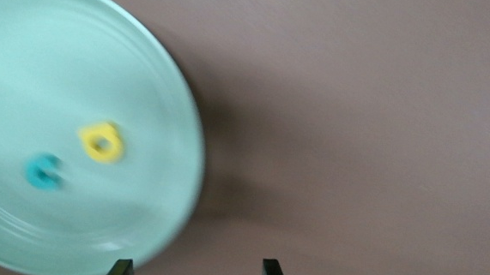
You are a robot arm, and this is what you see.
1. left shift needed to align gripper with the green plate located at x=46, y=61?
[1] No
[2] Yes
2
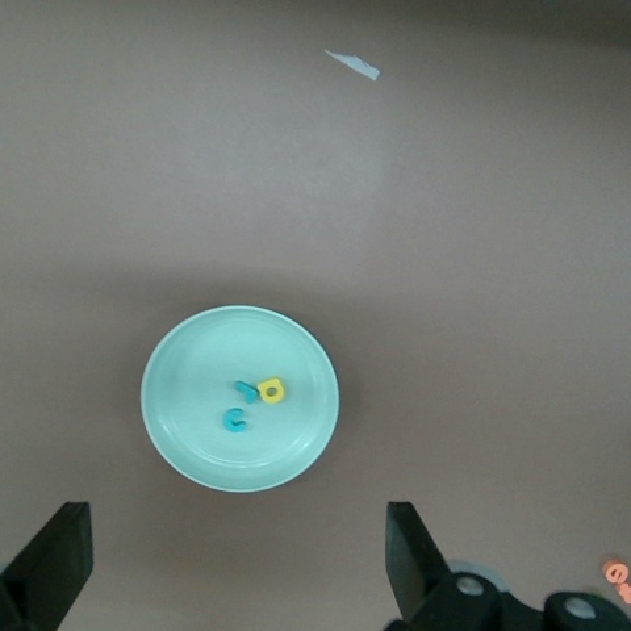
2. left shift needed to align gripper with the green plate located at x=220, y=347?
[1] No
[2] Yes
2
